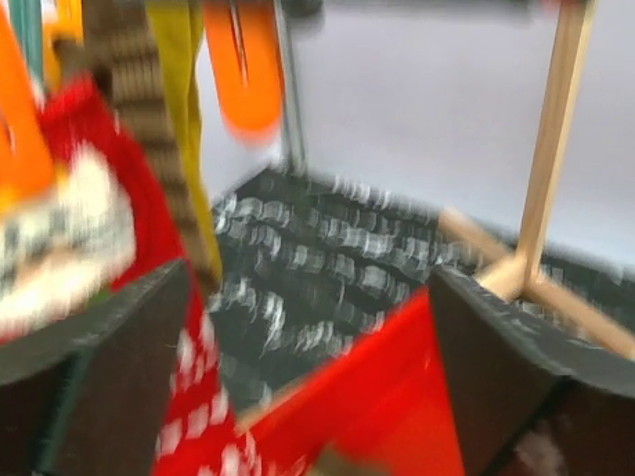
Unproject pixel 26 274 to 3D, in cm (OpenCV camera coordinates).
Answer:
(-9.3, 1.2, 17.1)

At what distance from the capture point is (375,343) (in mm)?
479

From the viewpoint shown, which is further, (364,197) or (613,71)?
(364,197)

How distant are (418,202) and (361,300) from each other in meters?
0.196

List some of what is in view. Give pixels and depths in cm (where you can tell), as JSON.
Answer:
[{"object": "hanging Santa sock", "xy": [11, 231], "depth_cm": 16.5}, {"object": "brown striped sock", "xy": [150, 107]}]

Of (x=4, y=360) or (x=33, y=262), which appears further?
(x=33, y=262)

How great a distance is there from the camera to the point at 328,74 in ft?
2.553

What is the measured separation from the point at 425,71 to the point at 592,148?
0.222 m

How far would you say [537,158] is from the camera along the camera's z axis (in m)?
0.510

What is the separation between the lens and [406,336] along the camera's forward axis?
50.8 centimetres

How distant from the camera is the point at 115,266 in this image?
0.197 m

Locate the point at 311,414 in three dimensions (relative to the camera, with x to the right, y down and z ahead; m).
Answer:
(-0.005, 0.147, 0.459)

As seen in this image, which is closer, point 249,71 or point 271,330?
point 249,71

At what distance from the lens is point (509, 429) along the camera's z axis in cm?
8.2

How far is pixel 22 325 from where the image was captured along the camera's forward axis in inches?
6.73

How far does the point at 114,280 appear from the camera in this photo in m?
0.198

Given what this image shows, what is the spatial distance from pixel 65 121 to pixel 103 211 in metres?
0.033

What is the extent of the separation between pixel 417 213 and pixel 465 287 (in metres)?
0.613
